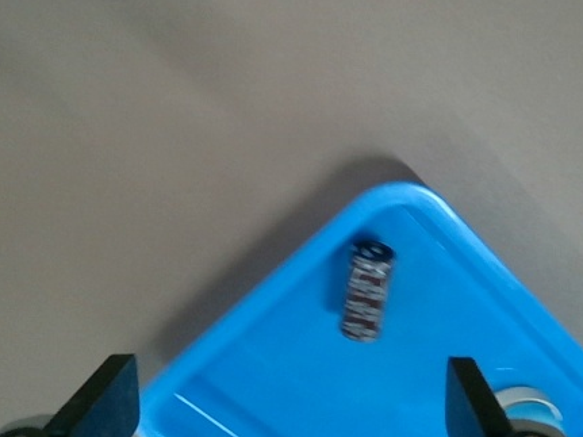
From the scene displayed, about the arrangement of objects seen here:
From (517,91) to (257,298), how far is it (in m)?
0.207

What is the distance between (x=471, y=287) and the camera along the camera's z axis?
1.209 ft

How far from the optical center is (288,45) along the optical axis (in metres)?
0.301

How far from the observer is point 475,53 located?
305 mm

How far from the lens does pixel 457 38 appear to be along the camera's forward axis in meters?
0.301

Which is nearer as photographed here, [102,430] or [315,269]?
[102,430]

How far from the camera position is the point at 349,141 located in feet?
1.066

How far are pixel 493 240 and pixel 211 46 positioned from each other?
0.736ft

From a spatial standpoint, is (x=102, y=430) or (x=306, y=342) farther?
(x=306, y=342)

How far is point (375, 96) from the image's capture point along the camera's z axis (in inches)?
12.36

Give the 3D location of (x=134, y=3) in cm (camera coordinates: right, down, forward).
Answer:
(-8.7, -12.0, 29.0)

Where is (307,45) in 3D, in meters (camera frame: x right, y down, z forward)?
(0.010, -0.101, 0.301)

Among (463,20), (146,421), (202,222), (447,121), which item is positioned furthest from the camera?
(146,421)

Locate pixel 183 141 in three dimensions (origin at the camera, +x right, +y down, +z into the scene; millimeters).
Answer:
(-66, -47, 322)

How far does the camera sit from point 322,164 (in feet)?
1.084

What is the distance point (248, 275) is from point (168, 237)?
5.8cm

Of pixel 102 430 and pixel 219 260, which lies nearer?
pixel 102 430

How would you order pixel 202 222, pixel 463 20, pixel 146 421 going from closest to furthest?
pixel 463 20 < pixel 202 222 < pixel 146 421

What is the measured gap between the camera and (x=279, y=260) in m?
0.356

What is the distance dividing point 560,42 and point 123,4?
25.8cm

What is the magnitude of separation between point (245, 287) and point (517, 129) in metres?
0.208

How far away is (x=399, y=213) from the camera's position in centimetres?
34.4

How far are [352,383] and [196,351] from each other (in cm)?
12.5
